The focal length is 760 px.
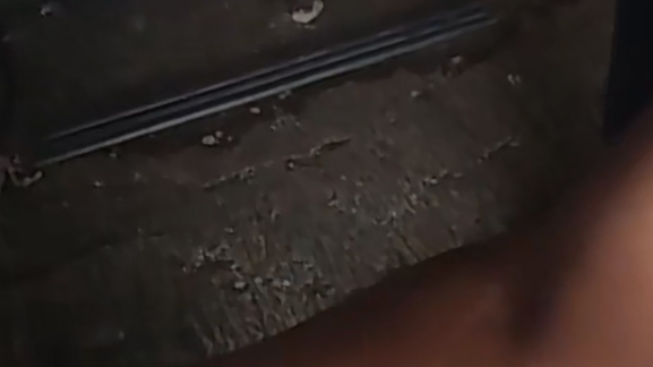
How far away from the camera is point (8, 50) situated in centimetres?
85.1

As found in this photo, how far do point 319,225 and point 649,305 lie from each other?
1.347 ft

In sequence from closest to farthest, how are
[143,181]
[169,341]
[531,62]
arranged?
[169,341] < [143,181] < [531,62]

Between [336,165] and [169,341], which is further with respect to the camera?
[336,165]

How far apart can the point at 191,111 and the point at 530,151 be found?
0.328m

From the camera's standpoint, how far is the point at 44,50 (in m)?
0.834

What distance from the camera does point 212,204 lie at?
0.662 m

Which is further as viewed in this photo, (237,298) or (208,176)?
(208,176)

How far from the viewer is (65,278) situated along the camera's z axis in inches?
24.47

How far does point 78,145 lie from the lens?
2.385 feet

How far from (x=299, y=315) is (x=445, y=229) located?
148 mm

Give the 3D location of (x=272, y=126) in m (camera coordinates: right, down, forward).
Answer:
(-0.053, -0.056, 0.735)

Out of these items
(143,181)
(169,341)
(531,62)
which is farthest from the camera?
(531,62)

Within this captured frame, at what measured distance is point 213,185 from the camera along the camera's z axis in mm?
676

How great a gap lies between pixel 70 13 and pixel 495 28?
484mm

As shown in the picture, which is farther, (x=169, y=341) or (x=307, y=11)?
(x=307, y=11)

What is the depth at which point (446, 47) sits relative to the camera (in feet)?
2.638

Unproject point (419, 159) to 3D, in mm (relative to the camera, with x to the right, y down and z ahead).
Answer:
(86, -22, 697)

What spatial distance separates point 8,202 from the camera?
2.227 ft

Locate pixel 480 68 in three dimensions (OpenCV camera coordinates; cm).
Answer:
(15.8, -11.8, 77.6)

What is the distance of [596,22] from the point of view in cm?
80.6

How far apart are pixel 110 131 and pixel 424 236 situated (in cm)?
32.1

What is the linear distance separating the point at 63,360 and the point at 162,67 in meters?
0.372
